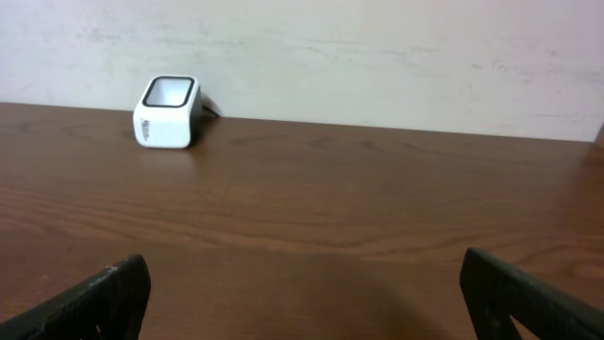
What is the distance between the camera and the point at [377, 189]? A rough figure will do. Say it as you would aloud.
Four hundred sixteen millimetres.
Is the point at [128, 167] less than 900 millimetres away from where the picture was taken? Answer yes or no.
Yes.
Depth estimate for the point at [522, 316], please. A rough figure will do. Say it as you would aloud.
Seventy millimetres.
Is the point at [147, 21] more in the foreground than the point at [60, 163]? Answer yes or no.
No.
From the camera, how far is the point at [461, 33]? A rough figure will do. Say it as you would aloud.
Five hundred one millimetres.
